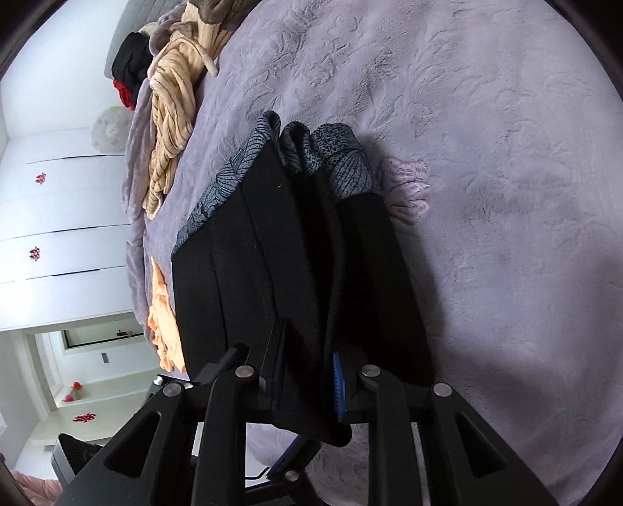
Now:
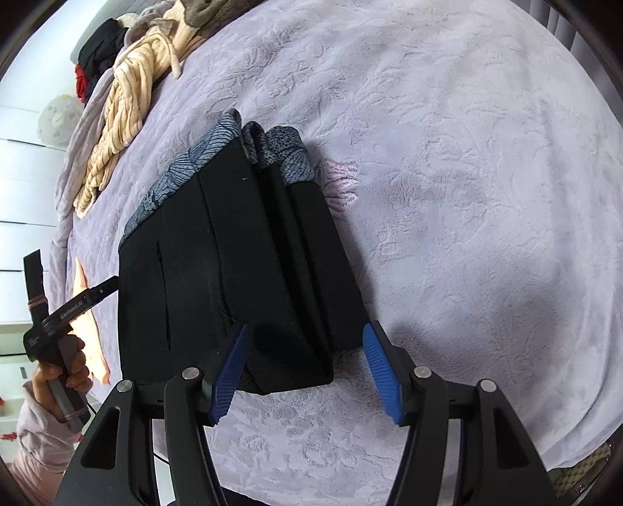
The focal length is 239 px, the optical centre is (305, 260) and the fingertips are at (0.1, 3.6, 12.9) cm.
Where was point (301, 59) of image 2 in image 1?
[335, 37]
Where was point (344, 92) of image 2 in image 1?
[395, 69]
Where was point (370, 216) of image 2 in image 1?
[444, 233]
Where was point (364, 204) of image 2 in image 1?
[437, 216]
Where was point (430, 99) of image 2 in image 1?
[500, 69]
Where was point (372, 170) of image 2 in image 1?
[444, 171]
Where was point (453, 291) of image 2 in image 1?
[532, 336]
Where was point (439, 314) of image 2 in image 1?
[516, 360]
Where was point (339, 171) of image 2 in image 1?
[406, 172]
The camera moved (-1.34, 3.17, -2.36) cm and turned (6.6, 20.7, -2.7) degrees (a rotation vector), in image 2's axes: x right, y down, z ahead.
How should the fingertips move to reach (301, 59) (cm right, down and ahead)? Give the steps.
Same point in image 1: (335, 37)
Lens distortion: too large to triangulate
Depth by eye ~ 16.2 cm
Right of the camera ~ -0.4 cm
Down from the camera ~ -18.6 cm
From the fingertips = (right, down, depth) - fingertips = (-0.4, -18.6, 16.2) - (0.1, 3.6, 12.9) = (-0.5, -22.2, 3.3) cm
Would closing now pinch that exact spot? no
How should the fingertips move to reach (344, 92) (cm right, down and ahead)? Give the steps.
Same point in image 1: (395, 69)
Lens distortion: too large to triangulate
Depth by eye ~ 15.8 cm
Right of the camera ~ 3.2 cm
Down from the camera ~ -13.8 cm
From the fingertips = (right, down, depth) - fingertips = (3.2, -13.8, 15.8) - (0.1, 3.6, 12.9) = (3.1, -17.4, 2.9) cm
Would closing now pinch that exact spot? no
